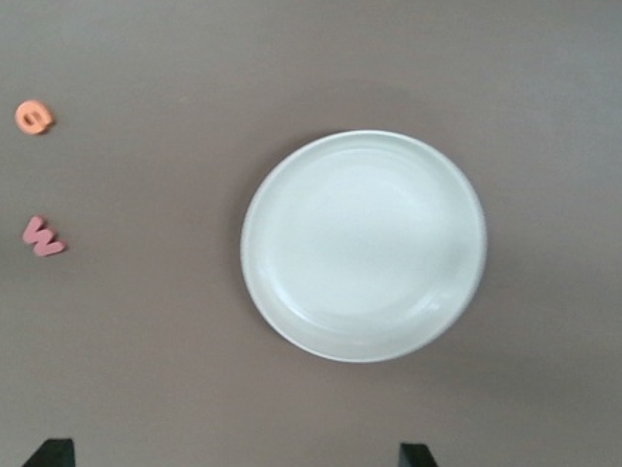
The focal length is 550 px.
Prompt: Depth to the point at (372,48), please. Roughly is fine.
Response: 44 centimetres

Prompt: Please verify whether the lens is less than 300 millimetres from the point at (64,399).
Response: no

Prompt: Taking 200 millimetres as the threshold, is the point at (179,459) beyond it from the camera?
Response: yes

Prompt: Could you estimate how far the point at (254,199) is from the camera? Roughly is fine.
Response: 44 centimetres

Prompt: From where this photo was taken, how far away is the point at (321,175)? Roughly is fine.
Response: 46 centimetres

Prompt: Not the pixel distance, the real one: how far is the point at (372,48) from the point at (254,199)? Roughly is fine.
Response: 15 centimetres

